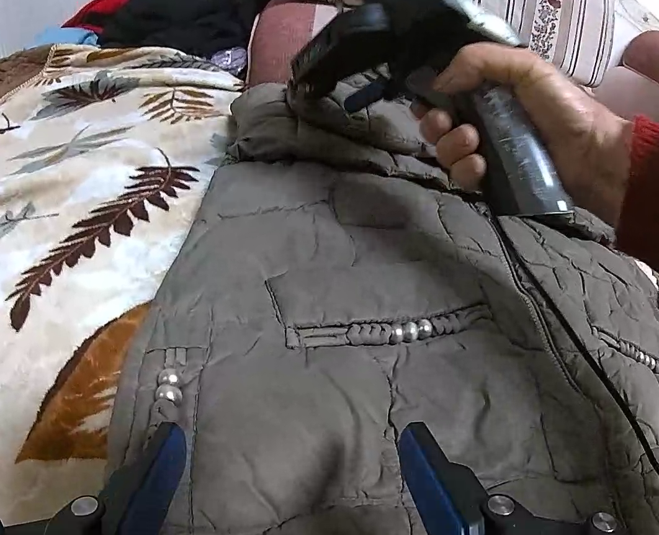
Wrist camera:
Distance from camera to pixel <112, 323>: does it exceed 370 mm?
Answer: Nope
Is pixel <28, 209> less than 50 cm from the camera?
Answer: Yep
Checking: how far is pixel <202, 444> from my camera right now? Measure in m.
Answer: 0.13
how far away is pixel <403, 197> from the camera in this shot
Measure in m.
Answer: 0.33
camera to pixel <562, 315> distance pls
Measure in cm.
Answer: 26
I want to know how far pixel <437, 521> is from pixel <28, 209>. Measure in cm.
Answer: 36
